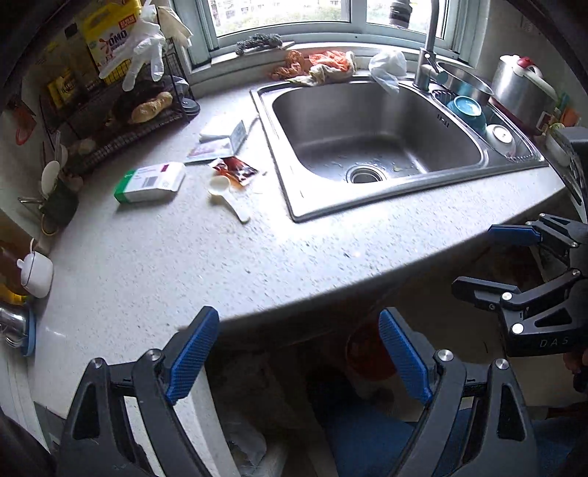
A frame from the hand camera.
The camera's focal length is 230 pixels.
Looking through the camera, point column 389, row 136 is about 57.8 cm away.
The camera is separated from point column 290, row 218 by 24.8 cm.
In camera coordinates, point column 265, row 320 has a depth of 21.6 cm.
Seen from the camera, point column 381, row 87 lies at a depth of 45.2 cm.
